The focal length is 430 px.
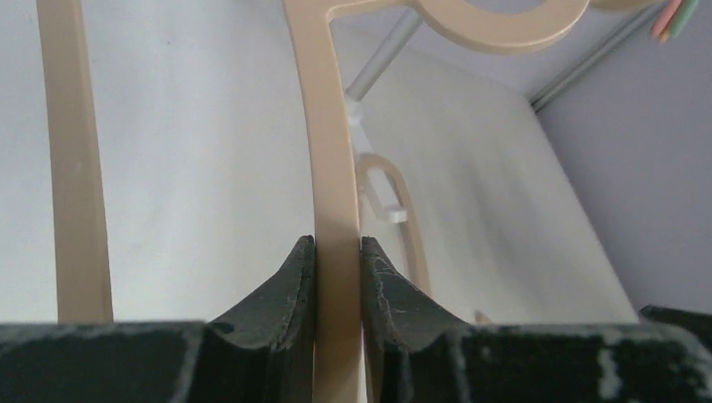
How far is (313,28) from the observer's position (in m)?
0.15

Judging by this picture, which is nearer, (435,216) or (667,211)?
(435,216)

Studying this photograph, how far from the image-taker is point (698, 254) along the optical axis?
72.7 centimetres

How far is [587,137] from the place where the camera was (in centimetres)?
92.1

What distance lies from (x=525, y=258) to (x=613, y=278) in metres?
0.23

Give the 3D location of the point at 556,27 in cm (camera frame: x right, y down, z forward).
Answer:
(7.1, -6.2, 15.1)

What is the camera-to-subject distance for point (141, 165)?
0.43 m

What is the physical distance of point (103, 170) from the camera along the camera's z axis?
407 millimetres

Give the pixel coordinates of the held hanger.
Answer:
[330,156]

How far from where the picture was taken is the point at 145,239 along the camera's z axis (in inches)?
15.43

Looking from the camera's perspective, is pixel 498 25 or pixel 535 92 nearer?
pixel 498 25

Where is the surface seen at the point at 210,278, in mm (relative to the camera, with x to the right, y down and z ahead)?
(-140, 73, 404)

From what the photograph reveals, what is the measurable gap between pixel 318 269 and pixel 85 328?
0.10 meters

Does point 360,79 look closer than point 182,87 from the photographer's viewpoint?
No

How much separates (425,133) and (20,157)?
0.55m

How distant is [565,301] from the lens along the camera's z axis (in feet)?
2.19

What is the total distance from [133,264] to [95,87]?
211 mm

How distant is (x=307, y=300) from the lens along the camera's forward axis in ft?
0.31
